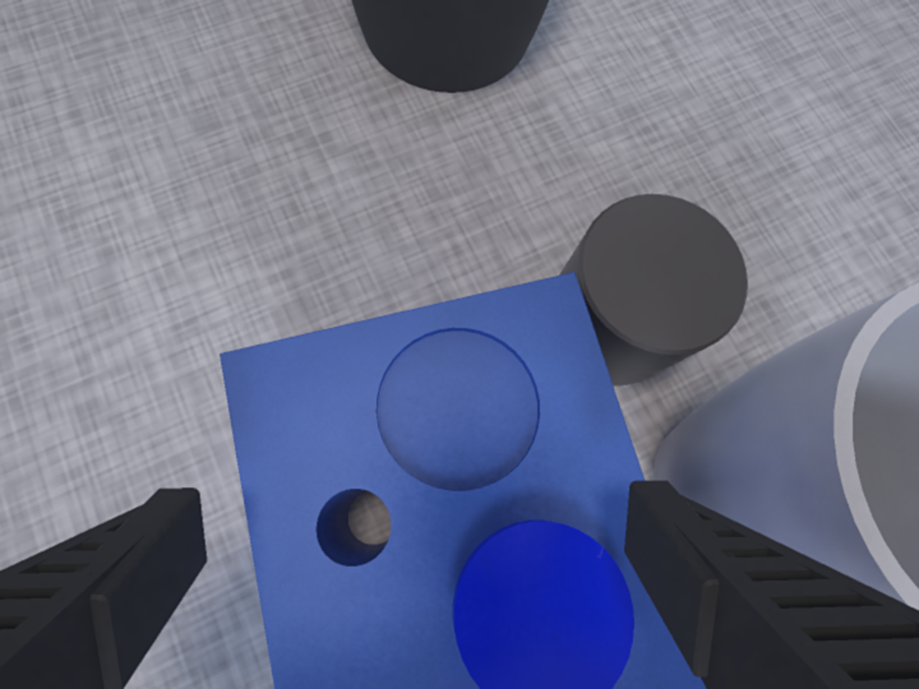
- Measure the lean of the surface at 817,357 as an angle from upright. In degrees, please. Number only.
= 2
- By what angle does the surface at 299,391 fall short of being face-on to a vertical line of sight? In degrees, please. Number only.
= 0
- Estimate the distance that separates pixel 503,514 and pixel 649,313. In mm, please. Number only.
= 78
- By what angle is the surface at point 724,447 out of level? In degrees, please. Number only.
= 84
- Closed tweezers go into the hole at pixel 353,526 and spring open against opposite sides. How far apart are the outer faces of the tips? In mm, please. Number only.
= 19
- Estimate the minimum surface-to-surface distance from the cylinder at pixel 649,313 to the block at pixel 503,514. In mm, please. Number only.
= 5
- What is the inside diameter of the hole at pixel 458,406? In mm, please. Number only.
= 45
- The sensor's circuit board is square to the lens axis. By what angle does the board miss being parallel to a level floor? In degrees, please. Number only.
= 16
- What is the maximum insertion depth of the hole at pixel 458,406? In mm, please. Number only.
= 4
